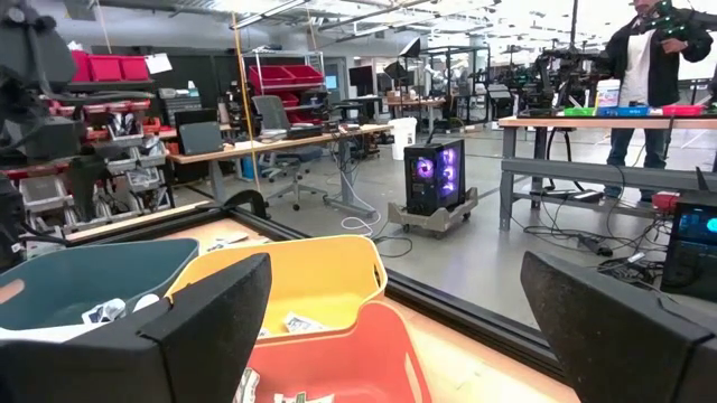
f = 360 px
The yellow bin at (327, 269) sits 13.6 inches from the gripper's fingertips.
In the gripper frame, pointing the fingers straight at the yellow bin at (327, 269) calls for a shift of 2.0 inches left and 7.0 inches down.
